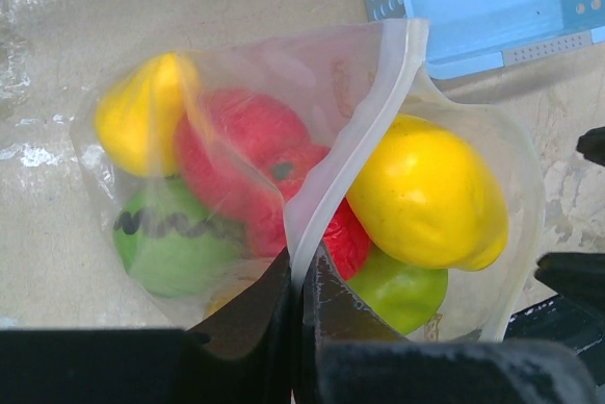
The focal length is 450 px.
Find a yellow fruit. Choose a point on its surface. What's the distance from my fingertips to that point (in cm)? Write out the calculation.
Where the fingertips would meet: pixel (306, 246), depth ≈ 14.8 cm
Yellow fruit: pixel (425, 199), depth ≈ 16.9 cm
Forward = object depth - fingertip depth = 16.9 - 14.8 = 2.1 cm
Right of the fingertips ≈ 4.4 cm
Down from the fingertips ≈ -1.4 cm
Distance = √(forward² + right² + down²) = √(2.1² + 4.4² + (-1.4)²) = 5.1 cm
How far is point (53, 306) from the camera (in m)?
0.319
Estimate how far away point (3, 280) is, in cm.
30.8
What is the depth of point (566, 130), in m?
0.430
